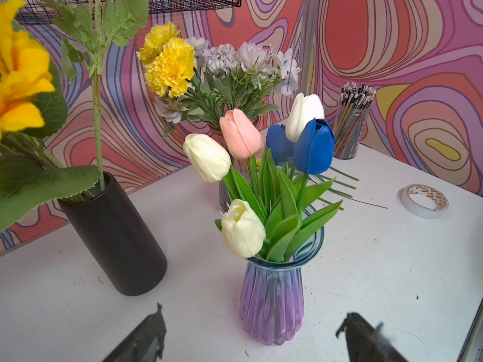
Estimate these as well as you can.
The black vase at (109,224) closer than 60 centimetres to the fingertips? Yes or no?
yes

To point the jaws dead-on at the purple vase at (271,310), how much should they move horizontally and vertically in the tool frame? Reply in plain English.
The sideways and vertical offset from the gripper's axis to the purple vase at (271,310) is 2.6 centimetres to the right and 16.4 centimetres down.

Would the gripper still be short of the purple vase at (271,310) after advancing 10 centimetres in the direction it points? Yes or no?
yes

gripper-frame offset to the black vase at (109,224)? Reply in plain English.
In the end effector's own frame, reaching the black vase at (109,224) takes a move of 19.9 centimetres to the left, 8.5 centimetres down and 20.6 centimetres forward.

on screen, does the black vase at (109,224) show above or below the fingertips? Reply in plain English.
The black vase at (109,224) appears above the fingertips in the photo.

